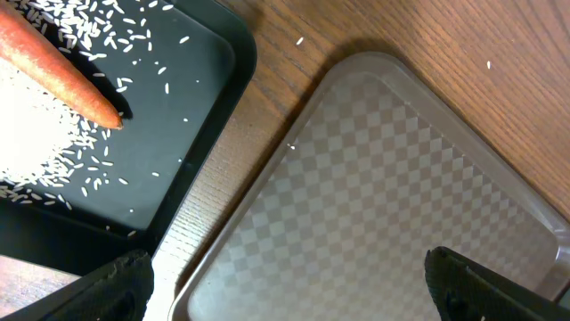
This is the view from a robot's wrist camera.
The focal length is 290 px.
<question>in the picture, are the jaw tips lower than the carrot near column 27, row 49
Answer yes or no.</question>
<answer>Yes.</answer>
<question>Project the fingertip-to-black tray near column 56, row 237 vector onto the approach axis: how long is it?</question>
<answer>3.2 inches.</answer>
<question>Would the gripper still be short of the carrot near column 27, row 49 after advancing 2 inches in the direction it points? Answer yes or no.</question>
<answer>Yes.</answer>
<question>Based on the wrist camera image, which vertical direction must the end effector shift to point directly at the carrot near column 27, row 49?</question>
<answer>Up.</answer>
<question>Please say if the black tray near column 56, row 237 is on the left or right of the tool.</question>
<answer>Left.</answer>
